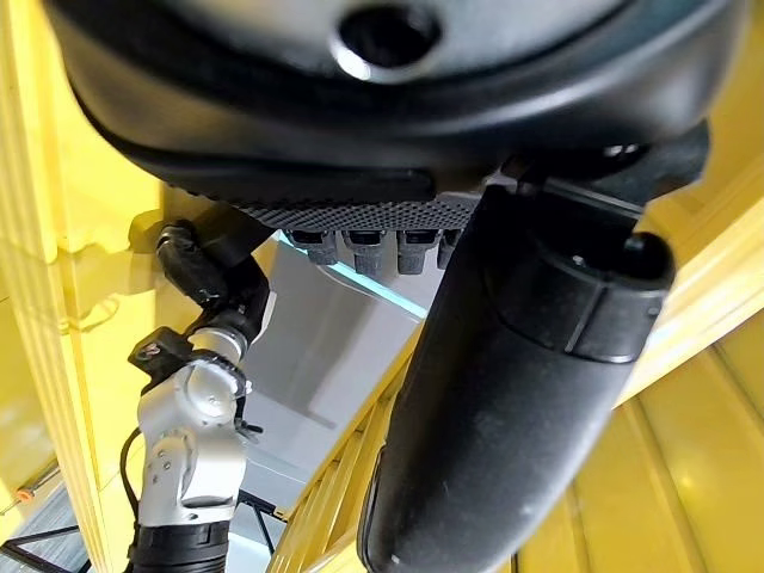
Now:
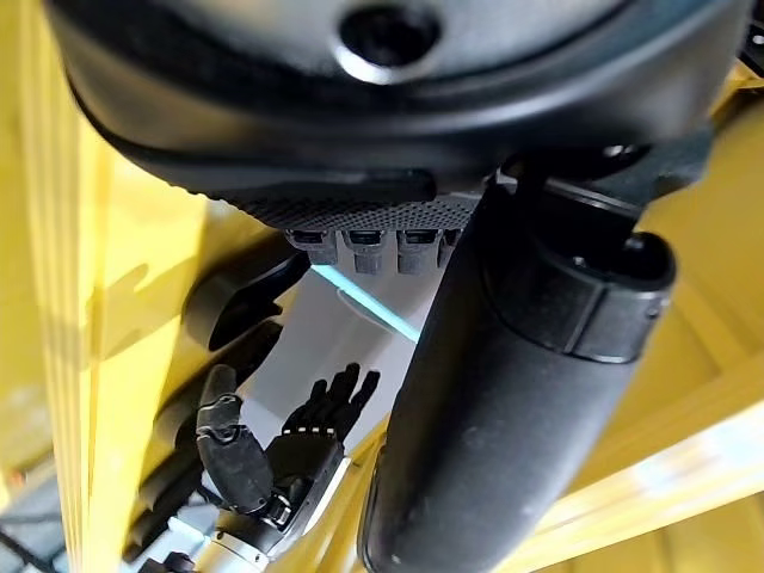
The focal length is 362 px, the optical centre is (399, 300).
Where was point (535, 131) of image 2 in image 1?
on the gripper
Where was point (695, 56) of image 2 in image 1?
on the gripper
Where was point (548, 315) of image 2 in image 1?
on the gripper
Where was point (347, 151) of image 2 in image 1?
on the gripper
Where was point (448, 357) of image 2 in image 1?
on the gripper
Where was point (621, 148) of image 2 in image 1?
on the gripper
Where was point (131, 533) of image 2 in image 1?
hidden
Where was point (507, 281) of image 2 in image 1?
on the gripper
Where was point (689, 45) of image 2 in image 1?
on the gripper
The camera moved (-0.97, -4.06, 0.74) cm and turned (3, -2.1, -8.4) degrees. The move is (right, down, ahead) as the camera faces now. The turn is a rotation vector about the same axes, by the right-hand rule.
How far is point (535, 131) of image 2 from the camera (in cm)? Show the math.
Match in image 1: it moves with the camera, so can't triangulate
Estimated depth ≈ 4.7 cm
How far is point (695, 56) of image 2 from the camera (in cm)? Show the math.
Match in image 1: it moves with the camera, so can't triangulate
Estimated depth ≈ 3.9 cm
